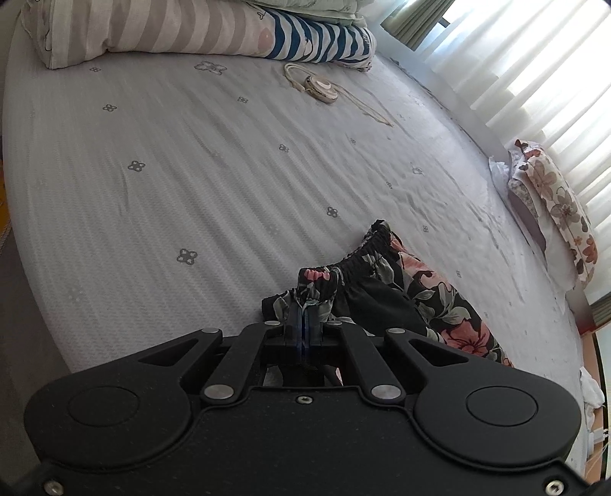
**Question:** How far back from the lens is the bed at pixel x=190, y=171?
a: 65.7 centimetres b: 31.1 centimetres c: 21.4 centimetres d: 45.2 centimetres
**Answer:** c

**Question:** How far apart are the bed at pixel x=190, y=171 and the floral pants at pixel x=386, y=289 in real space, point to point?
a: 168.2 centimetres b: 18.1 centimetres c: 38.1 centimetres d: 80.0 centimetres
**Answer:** b

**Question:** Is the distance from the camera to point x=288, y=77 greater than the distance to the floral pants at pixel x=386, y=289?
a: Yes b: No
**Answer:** a

